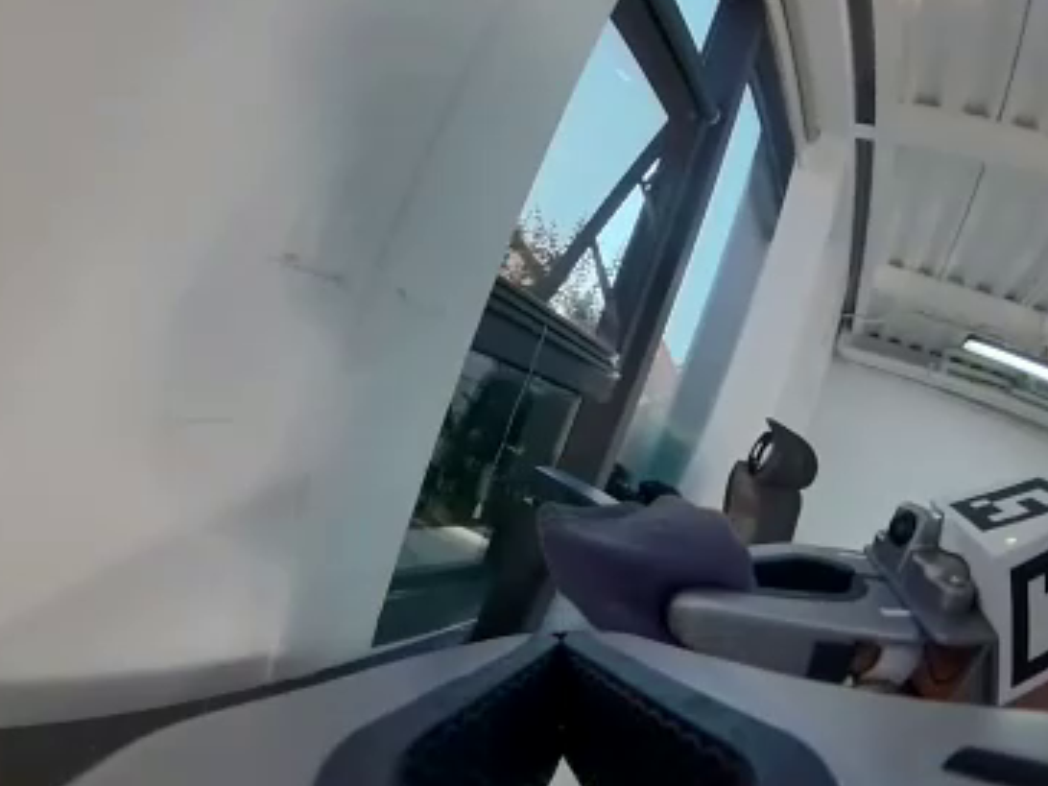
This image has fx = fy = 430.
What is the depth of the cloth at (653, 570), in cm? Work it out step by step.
Real size ≈ 8.9 cm
Edge pixels: (552, 581), (753, 561)
Apparent size = √((753 - 552)² + (581 - 561)²) = 202 px
Distance from the camera = focal length × real size / apparent size = 430 × 8.9 / 202 = 18.9 cm
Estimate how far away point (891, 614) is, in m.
0.140
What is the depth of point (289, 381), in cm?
23.3
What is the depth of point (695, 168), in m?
1.083
